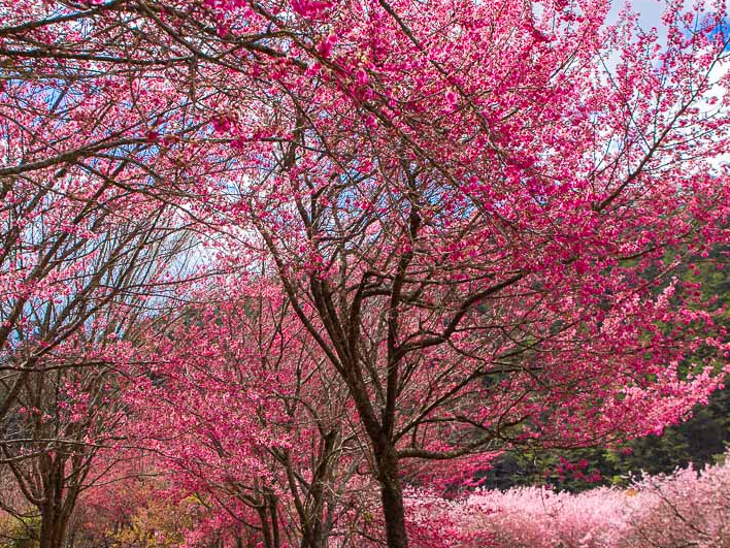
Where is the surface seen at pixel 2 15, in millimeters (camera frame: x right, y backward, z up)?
(-2726, -5093, 1939)

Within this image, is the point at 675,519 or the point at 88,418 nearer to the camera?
the point at 88,418

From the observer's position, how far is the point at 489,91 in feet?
15.2

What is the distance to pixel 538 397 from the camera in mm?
8628

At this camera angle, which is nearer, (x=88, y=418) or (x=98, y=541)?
(x=88, y=418)

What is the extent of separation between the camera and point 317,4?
298 centimetres

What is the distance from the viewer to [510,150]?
16.5 ft

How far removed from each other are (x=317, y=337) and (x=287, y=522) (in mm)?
9863

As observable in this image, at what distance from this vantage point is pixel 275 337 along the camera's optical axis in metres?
13.5

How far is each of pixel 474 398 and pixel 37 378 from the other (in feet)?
24.3

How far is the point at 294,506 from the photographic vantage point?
45.6 ft

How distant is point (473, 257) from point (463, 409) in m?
5.48

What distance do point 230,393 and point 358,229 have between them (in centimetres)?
420

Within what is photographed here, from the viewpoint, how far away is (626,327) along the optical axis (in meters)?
7.64

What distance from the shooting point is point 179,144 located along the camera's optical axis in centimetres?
569

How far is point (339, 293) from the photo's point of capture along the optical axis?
10.0 meters

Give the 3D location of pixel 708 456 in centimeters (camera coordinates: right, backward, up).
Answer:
(2469, -4592, -1310)

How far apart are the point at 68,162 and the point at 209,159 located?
131 inches

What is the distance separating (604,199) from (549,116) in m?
1.12

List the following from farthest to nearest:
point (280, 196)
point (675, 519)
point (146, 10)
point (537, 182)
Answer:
point (675, 519) > point (280, 196) > point (537, 182) > point (146, 10)

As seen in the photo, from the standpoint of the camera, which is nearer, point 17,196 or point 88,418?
point 17,196

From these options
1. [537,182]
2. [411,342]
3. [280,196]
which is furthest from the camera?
[411,342]

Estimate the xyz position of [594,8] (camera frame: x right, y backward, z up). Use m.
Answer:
(2.78, -7.92, 3.20)
